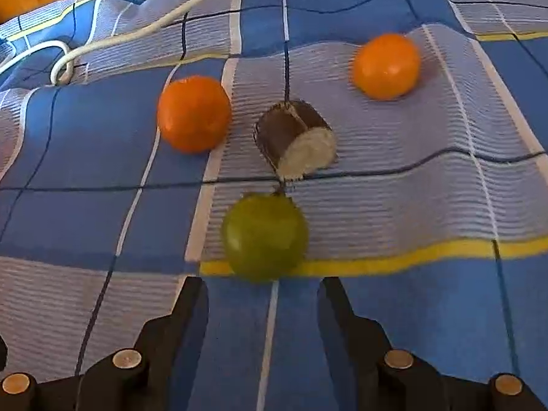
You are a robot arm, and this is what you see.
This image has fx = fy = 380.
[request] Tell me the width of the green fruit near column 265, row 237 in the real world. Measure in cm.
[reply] 3.3 cm
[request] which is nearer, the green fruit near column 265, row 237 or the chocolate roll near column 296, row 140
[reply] the green fruit
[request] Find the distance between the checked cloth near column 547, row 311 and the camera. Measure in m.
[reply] 0.106 m
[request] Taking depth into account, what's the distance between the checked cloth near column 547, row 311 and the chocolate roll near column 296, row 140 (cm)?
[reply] 12.4 cm
